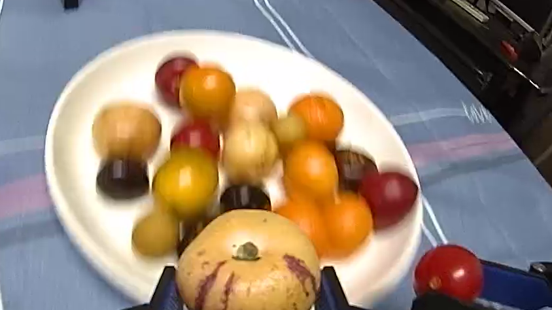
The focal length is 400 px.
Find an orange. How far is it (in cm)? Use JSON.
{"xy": [321, 116], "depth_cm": 28.6}
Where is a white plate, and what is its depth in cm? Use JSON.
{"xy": [96, 222], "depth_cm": 21.0}
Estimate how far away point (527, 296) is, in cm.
14.1
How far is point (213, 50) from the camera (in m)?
0.33
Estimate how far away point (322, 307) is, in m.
0.11
